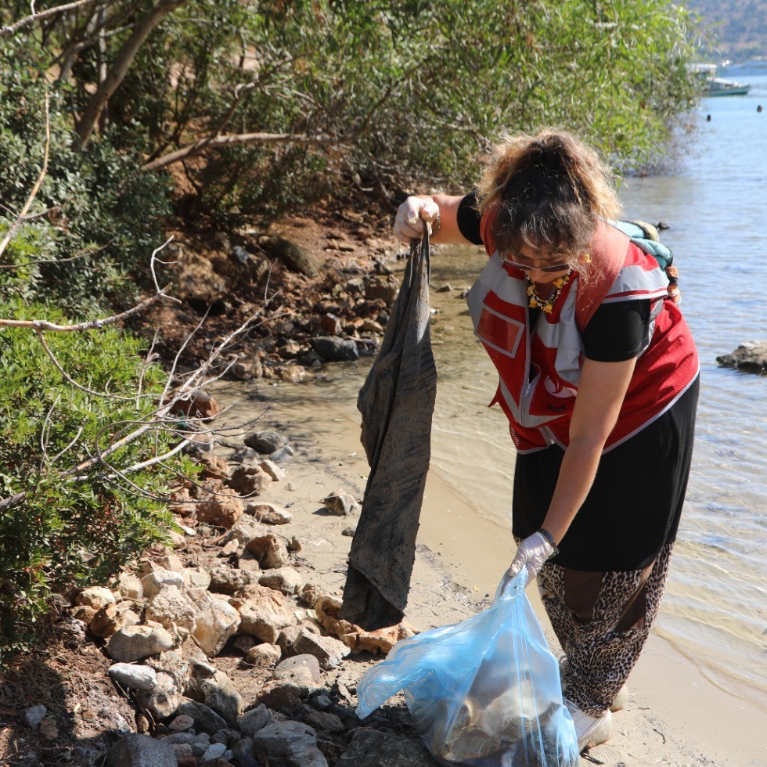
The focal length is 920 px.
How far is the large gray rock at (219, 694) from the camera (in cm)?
315.0
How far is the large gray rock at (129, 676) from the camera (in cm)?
309.6
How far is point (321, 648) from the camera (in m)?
3.54
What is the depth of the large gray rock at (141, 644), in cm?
324.4
